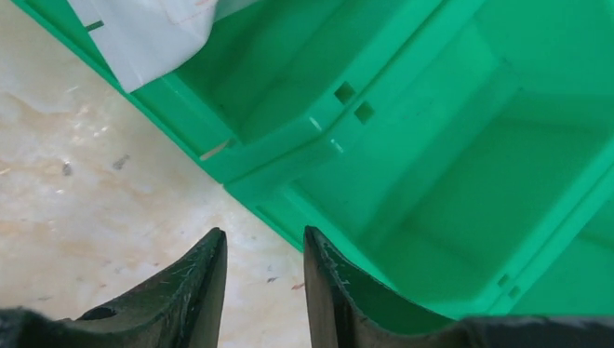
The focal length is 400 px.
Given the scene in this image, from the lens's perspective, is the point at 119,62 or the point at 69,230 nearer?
the point at 119,62

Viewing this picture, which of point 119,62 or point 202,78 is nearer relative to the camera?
point 119,62

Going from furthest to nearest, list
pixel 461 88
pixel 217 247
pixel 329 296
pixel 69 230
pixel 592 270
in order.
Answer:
pixel 461 88 > pixel 592 270 > pixel 69 230 > pixel 217 247 > pixel 329 296

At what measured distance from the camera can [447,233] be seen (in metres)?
0.23

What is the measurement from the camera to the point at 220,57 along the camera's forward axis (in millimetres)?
198

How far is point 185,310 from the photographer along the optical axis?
0.08 metres

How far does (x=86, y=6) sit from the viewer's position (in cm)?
13.4

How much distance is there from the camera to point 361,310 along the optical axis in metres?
0.08

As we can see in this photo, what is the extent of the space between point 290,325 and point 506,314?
0.396 ft

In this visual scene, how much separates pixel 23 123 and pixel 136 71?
7.6cm

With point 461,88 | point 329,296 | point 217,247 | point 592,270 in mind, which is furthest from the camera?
point 461,88

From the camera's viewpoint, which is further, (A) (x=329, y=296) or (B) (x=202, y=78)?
(B) (x=202, y=78)

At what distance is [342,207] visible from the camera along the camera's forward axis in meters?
0.24

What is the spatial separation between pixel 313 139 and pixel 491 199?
0.426ft

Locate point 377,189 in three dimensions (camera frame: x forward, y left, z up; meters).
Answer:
(0.248, -0.042, -0.009)

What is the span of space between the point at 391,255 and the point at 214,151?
13.1 cm

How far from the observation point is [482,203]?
0.23 metres

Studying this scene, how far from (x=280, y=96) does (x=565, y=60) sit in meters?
0.15

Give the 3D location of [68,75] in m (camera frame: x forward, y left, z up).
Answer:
(0.177, 0.110, 0.045)

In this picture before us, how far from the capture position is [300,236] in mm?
193

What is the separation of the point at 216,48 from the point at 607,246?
0.740 ft

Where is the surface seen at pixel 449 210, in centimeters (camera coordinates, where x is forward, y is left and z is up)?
(23.9, -8.2, -2.1)

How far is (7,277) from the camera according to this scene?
0.604 feet
